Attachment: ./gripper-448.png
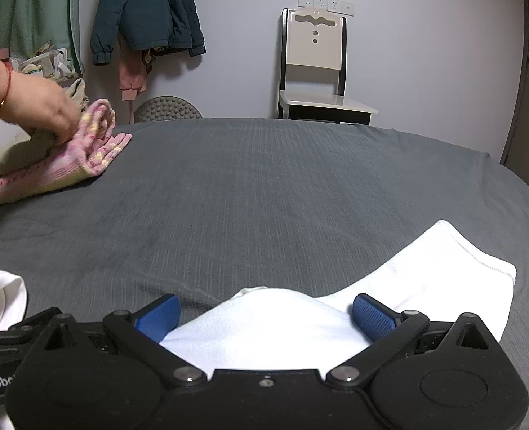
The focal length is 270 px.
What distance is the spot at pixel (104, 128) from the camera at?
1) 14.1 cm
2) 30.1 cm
2
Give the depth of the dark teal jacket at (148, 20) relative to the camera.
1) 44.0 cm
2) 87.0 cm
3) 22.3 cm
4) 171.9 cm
2
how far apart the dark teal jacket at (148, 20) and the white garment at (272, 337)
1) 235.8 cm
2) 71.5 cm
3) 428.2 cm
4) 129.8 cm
4
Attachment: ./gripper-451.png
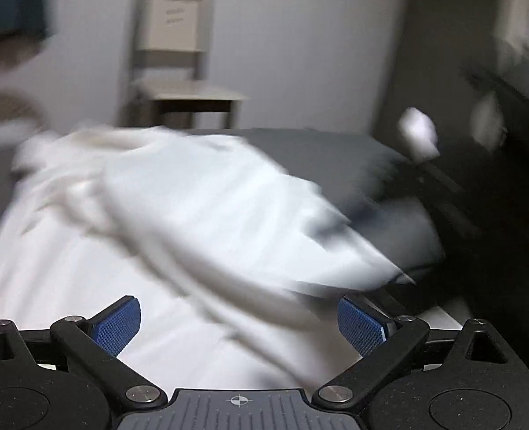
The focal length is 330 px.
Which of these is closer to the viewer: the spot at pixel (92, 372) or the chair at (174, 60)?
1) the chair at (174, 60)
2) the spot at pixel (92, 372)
2
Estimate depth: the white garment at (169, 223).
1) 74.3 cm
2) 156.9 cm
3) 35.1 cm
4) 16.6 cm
3
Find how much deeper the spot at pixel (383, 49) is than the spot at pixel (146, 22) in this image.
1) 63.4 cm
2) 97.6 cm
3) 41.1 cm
2
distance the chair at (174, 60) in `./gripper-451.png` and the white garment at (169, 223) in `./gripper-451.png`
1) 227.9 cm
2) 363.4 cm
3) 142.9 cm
3
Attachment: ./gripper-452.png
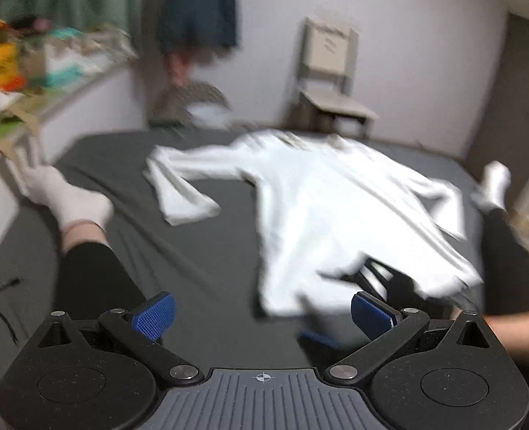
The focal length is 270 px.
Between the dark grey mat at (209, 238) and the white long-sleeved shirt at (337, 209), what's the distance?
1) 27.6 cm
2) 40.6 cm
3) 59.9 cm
1
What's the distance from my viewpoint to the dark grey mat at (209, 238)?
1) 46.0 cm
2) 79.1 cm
1
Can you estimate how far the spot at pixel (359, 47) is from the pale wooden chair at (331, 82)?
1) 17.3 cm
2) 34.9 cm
2
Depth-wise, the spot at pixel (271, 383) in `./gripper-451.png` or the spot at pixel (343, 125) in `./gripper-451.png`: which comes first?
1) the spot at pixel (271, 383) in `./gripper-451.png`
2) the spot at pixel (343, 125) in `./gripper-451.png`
1
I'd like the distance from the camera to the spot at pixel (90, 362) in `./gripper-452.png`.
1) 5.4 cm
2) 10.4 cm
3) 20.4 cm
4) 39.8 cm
1
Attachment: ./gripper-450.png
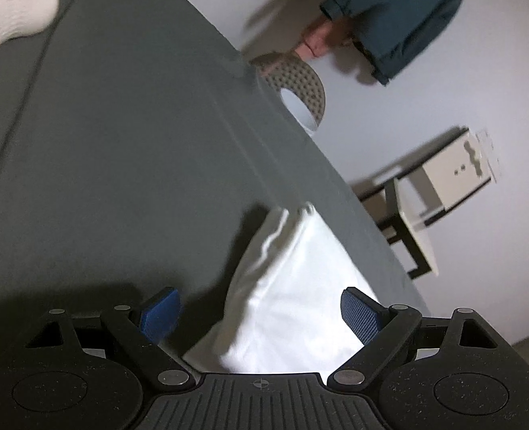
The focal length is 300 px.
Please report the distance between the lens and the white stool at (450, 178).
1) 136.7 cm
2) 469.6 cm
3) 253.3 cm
1
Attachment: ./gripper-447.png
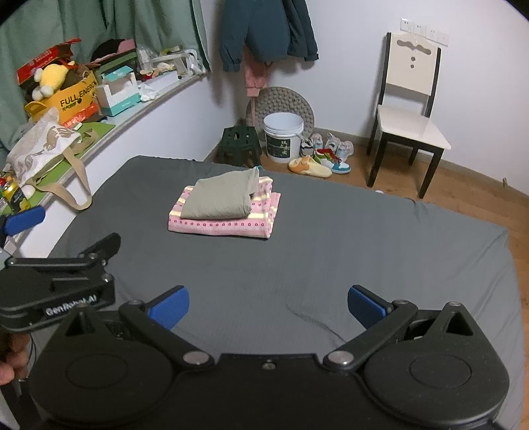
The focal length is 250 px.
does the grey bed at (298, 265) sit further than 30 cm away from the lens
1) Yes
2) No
1
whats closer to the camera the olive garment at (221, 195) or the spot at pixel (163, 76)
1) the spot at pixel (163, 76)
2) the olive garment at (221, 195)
2
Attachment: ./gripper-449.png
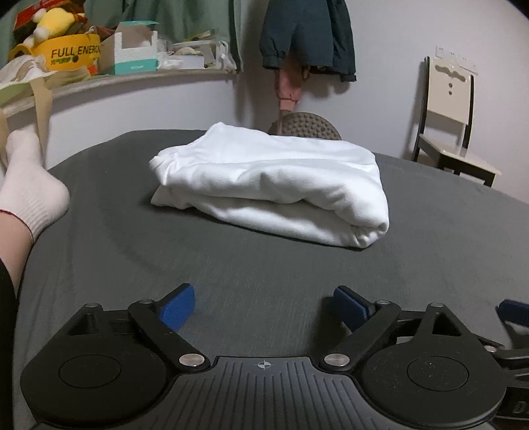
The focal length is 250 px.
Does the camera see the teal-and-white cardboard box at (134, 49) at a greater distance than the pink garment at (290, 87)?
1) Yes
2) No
2
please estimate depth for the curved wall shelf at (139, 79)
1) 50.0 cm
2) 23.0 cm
1
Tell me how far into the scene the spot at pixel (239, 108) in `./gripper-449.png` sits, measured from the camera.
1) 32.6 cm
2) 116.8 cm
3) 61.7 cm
2
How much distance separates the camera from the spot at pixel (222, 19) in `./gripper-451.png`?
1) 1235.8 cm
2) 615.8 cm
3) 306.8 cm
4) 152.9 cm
4
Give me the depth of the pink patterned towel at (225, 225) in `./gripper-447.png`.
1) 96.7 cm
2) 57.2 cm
2
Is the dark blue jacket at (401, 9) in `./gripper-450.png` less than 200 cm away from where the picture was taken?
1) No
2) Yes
2
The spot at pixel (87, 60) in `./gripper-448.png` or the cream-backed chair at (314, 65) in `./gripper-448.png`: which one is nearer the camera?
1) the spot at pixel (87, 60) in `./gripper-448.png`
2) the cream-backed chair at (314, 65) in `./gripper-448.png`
1
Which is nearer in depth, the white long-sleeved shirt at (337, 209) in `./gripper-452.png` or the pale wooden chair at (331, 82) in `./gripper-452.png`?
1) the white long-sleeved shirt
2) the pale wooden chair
1
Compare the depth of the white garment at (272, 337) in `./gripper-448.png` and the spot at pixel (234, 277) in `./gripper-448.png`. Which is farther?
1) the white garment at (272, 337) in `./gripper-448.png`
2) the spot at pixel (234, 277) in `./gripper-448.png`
2
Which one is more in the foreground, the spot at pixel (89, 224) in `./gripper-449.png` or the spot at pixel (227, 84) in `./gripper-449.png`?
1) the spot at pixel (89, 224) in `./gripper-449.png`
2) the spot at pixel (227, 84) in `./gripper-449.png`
1
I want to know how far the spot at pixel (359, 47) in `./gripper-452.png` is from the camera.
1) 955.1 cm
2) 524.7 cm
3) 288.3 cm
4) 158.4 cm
4
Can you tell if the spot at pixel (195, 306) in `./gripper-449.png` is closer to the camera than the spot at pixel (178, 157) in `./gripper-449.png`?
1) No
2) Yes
2
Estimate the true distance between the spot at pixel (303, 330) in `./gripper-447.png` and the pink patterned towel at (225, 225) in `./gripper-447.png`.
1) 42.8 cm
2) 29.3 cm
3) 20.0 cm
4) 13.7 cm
2
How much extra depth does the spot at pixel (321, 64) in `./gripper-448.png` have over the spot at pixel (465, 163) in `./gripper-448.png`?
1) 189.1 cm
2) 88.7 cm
2
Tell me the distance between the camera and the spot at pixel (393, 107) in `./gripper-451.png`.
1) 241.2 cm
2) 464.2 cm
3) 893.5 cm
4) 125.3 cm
1
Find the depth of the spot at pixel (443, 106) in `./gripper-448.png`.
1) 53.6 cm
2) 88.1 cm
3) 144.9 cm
3
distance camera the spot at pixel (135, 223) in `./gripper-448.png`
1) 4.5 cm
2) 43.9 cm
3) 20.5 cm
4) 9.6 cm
3
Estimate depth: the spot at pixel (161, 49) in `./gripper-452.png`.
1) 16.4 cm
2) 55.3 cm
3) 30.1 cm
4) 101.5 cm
4
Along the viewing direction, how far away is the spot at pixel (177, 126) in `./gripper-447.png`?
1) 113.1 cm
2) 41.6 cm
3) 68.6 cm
1
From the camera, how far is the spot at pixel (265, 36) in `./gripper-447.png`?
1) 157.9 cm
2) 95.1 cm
2
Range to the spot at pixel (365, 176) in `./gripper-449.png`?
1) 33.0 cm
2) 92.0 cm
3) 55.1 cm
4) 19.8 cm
4
